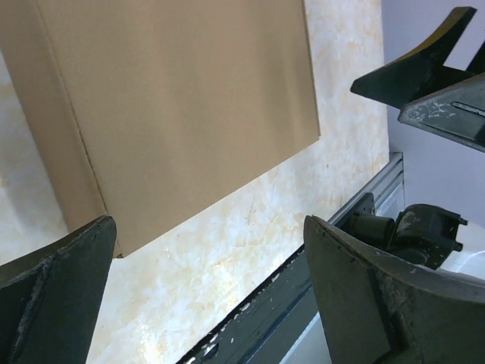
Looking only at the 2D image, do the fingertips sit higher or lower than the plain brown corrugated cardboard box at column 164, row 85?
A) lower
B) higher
A) lower
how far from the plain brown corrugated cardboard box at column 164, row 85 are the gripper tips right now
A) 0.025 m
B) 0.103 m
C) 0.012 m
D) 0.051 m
B) 0.103 m
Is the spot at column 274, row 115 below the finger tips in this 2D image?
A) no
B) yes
A) no
